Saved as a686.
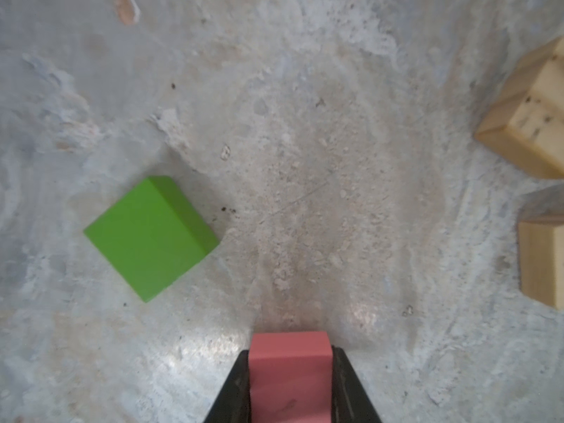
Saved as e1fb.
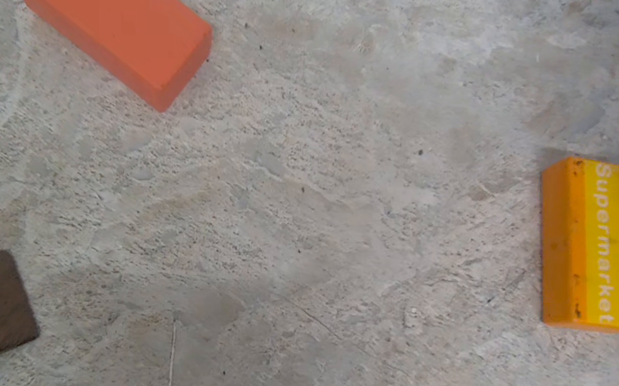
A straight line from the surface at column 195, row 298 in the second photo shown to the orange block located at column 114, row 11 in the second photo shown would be 9.5 centimetres long.
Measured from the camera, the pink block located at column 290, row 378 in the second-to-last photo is 8.0 centimetres away.
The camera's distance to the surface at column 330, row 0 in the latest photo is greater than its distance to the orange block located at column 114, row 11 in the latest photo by 4.2 centimetres.
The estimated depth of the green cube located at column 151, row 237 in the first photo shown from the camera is 8.1 centimetres.
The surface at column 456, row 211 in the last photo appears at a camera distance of 19.9 centimetres.
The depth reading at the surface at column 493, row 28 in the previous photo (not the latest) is 8.4 centimetres.
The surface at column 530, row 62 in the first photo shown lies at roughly 7.9 centimetres from the camera.
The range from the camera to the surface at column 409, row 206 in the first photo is 9.2 centimetres.
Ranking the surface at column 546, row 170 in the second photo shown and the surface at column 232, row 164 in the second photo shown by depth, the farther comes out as the surface at column 546, row 170 in the second photo shown.
